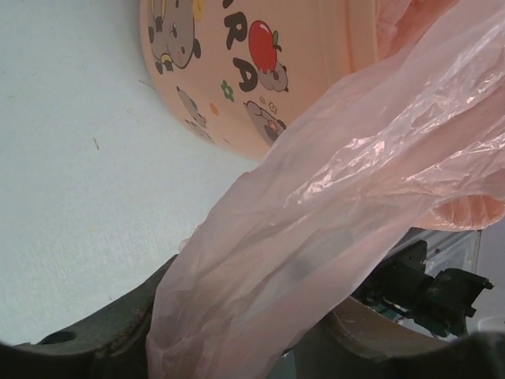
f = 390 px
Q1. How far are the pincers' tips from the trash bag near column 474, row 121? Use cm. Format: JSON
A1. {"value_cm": 9.2}

